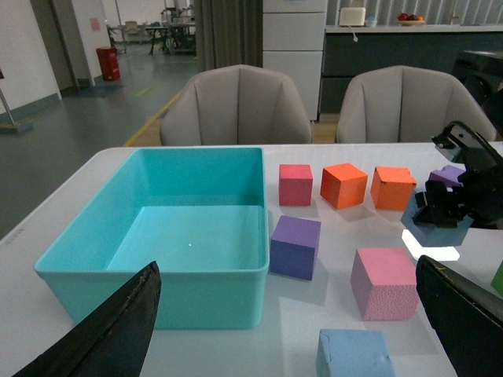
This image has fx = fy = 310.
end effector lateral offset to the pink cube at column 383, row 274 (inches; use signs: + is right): +5.4
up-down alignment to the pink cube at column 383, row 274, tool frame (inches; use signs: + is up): -7.1
